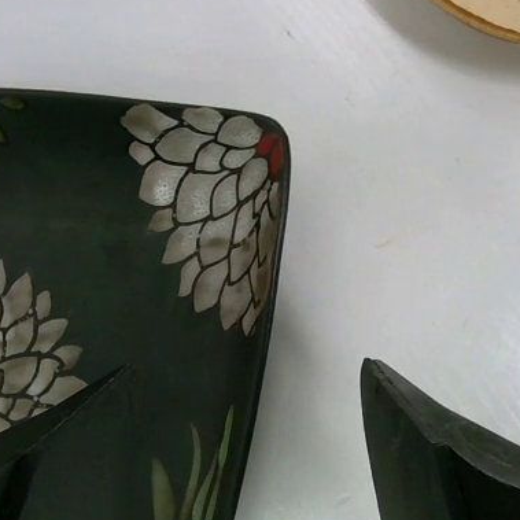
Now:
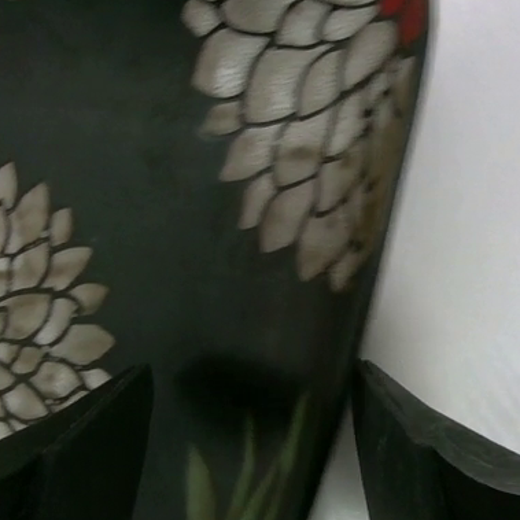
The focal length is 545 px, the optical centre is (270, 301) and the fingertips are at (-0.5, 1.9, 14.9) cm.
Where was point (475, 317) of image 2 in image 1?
[338, 344]
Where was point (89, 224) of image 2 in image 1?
[65, 301]
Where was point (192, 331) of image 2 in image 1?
[147, 373]
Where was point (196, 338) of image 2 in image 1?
[151, 377]
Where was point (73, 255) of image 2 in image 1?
[53, 325]
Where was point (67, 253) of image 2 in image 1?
[49, 324]
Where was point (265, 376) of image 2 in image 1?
[200, 399]
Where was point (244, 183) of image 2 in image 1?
[180, 264]
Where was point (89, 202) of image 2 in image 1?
[64, 285]
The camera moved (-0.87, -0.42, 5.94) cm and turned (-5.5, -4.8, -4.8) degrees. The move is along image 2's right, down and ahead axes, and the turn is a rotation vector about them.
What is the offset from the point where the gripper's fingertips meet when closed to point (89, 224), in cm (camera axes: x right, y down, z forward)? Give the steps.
Match in image 1: (65, 301)
Lens distortion: small
With the camera's turn undone = (65, 301) rotated by (5.5, 4.8, 4.8) degrees = (117, 234)
Disparity in x = 117 - 89 = 28 px
Pixels from centre = 117 - 270 = -153 px
Depth = (focal length * move right - pixels from centre * move ahead) / disparity = (545 * (-0.87) - (-153) * 5.94) / 28 = (-474.15 - (-908.82)) / 28 = 434.67 / 28 = 15.5 cm
Right of the camera = (x - centre x) * depth / focal length = (89 - 270) * 15.5 / 545 = -5.1 cm
Down from the camera = (y - centre y) * depth / focal length = (224 - 301) * 15.5 / 545 = -2.2 cm
From the fingertips = (right, down, depth) - fingertips = (-5.1, -2.2, 15.5) - (-0.5, 1.9, 14.9) = (-4.6, -4.1, 0.6) cm
If I closed now, would that point be between the fingertips? no
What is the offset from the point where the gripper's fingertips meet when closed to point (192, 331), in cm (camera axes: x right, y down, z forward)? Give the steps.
Match in image 1: (147, 373)
Lens distortion: small
With the camera's turn undone = (147, 373) rotated by (5.5, 4.8, 4.8) degrees = (192, 311)
Disparity in y = 311 - 331 = -20 px
Pixels from centre = 311 - 301 = 10 px
Depth = (focal length * move down - pixels from centre * move ahead) / disparity = (545 * (-0.42) - 10 * 5.94) / (-20) = (-228.9 - 59.4) / (-20) = -288.3 / (-20) = 14.4 cm
Right of the camera = (x - centre x) * depth / focal length = (192 - 270) * 14.4 / 545 = -2.1 cm
Down from the camera = (y - centre y) * depth / focal length = (331 - 301) * 14.4 / 545 = 0.8 cm
From the fingertips = (right, down, depth) - fingertips = (-2.1, 0.8, 14.4) - (-0.5, 1.9, 14.9) = (-1.6, -1.1, -0.5) cm
If I closed now, would that point be between the fingertips? maybe
